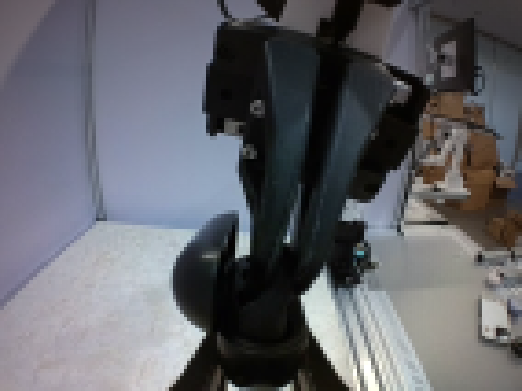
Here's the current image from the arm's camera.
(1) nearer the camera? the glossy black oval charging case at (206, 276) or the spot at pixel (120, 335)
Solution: glossy black oval charging case at (206, 276)
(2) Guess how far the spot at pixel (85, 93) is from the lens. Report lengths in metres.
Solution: 0.740
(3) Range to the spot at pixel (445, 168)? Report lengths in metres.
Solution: 1.237
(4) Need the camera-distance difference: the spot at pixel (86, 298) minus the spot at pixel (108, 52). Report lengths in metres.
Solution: -0.237
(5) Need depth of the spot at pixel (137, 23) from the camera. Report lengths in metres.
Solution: 0.686
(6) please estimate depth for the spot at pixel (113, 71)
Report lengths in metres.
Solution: 0.737
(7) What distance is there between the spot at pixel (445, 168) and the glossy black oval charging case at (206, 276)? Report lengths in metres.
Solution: 1.549
